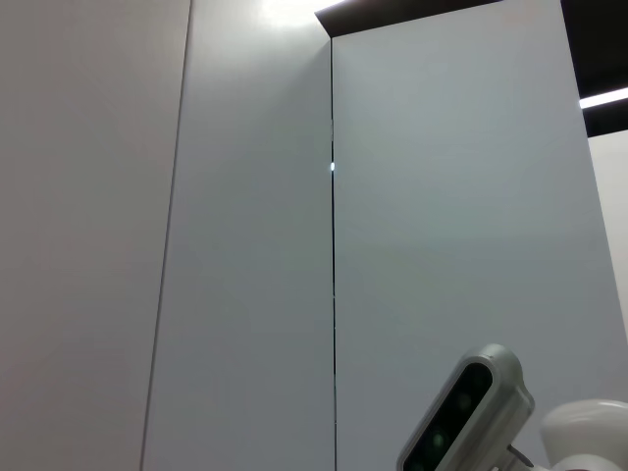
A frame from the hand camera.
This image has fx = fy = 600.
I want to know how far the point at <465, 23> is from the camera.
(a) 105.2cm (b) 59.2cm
a
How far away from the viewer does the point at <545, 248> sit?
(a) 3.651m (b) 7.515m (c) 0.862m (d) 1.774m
c
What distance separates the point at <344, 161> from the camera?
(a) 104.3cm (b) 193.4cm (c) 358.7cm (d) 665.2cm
a
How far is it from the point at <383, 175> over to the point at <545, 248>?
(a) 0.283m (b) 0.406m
a
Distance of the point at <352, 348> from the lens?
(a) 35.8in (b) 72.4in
a
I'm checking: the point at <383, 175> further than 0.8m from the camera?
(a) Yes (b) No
a
